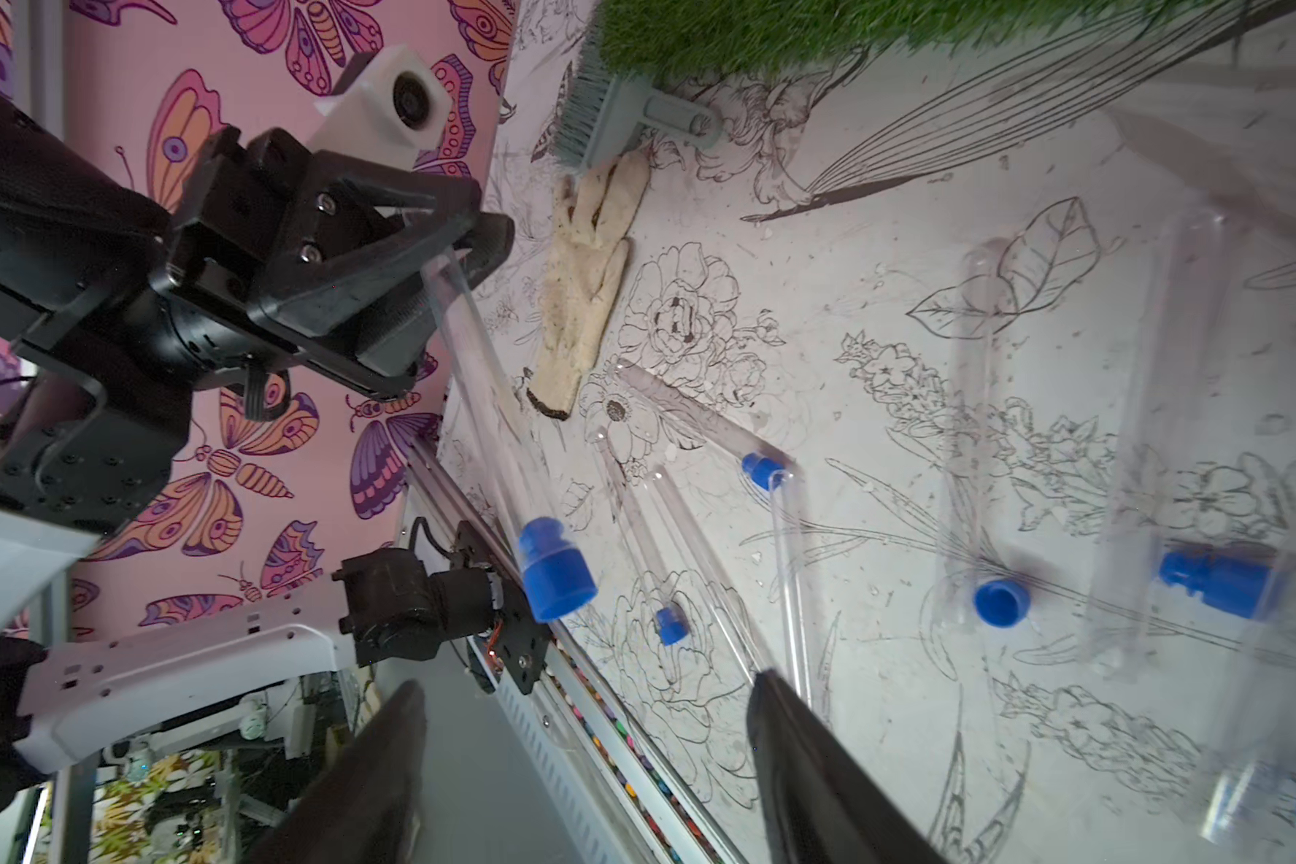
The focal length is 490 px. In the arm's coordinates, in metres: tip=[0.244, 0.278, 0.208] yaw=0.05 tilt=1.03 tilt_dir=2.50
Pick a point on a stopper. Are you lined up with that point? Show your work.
Stopper: at (557, 568)
Where the gripper would land if lowered straight down: (949, 588)
Offset right in the picture: about -0.019 m
Offset up in the picture: about 0.022 m
Picture right, in the arm's axes = (cos(yaw), sin(yaw)) = (cos(0.05), sin(0.05)) = (0.999, 0.050)
Picture up, in the arm's axes = (-sin(yaw), cos(yaw)) = (-0.050, 0.999)
Move = offset right * picture right + offset up * picture up = -0.019 * (0.999, 0.050) + 0.022 * (-0.050, 0.999) = (-0.020, 0.021) m
Target = tip + move = (0.244, 0.278) + (-0.020, 0.021) = (0.224, 0.299) m
Distance to move = sqrt((-0.020)^2 + 0.021^2) = 0.029 m
Lined up (within 0.02 m)? 0.029 >= 0.02, so no
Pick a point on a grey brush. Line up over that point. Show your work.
Grey brush: at (612, 114)
Where the gripper would land if lowered straight down: (949, 588)
Offset right in the picture: about -0.204 m
Offset up in the picture: about 0.320 m
Picture right, in the arm's axes = (cos(yaw), sin(yaw)) = (cos(0.05), sin(0.05)) = (0.999, 0.050)
Picture up, in the arm's axes = (-sin(yaw), cos(yaw)) = (-0.050, 0.999)
Move = offset right * picture right + offset up * picture up = -0.204 * (0.999, 0.050) + 0.320 * (-0.050, 0.999) = (-0.220, 0.309) m
Target = tip + move = (0.244, 0.278) + (-0.220, 0.309) = (0.024, 0.587) m
Distance to move = sqrt((-0.220)^2 + 0.309^2) = 0.379 m
Already lined up (within 0.02 m)? 0.379 >= 0.02, so no
